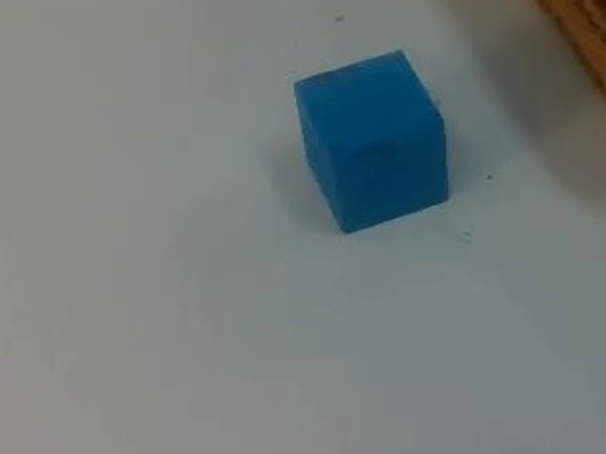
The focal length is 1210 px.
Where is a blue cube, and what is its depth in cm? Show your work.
Pixel: (376, 139)
Opposite edges: (350, 66), (400, 216)
Size in pixels = sqrt((400 - 350)^2 + (216 - 66)^2) = 158 px
True size ≈ 6.7 cm
Distance = focal length * true size / size in pixels = 1210 * 6.7 / 158 = 51.3 cm
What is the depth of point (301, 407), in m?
0.465
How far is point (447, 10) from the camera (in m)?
0.616
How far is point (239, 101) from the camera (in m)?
0.575
